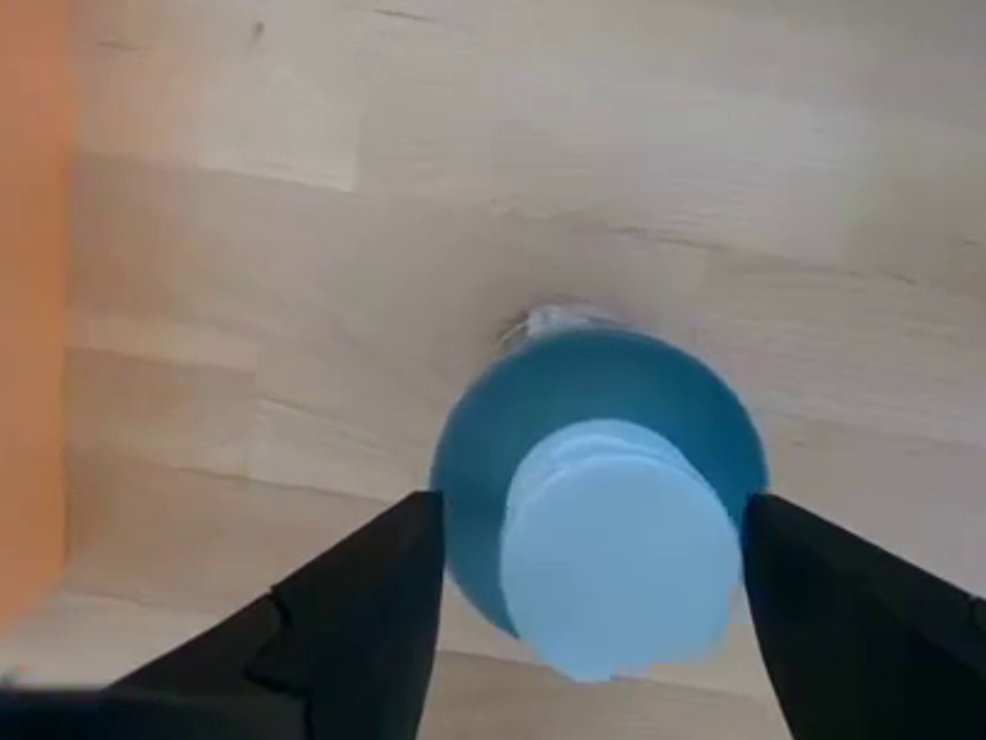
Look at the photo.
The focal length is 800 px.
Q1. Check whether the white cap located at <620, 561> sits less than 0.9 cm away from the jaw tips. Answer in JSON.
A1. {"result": false}

